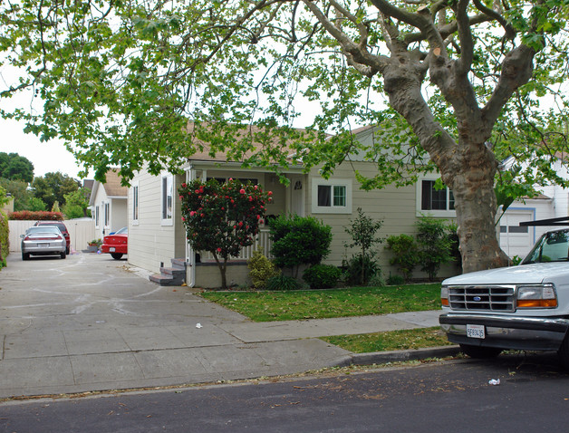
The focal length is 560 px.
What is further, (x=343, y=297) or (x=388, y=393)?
(x=343, y=297)

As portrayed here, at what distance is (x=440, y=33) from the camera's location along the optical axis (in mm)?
11320

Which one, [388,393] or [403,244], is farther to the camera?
[403,244]

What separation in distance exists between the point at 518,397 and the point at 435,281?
11.8 metres

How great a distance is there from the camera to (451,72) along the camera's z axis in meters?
9.03

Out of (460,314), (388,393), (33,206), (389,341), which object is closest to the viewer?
(388,393)

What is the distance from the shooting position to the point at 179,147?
12.7 meters

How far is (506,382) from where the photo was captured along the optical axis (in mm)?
6484

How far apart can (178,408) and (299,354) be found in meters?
2.61

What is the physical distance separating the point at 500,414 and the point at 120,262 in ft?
72.4

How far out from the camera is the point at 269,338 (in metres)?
8.94

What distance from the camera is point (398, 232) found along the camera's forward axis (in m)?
17.7

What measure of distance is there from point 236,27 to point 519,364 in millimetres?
8192

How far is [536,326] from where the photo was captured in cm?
648

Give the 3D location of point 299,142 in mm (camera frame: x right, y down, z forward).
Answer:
(380, -1875, 14264)

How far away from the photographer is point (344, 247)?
55.3 ft

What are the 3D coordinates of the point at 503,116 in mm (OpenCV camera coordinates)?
(5222, -2389, 13383)

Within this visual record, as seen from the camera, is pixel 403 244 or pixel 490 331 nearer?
pixel 490 331

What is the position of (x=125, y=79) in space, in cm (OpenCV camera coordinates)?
(-289, -249, 1023)

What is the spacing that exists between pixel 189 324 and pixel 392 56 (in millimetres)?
6070

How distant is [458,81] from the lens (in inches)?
351

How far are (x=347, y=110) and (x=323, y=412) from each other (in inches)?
343

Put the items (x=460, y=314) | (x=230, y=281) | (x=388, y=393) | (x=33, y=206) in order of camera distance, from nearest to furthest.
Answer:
(x=388, y=393)
(x=460, y=314)
(x=230, y=281)
(x=33, y=206)
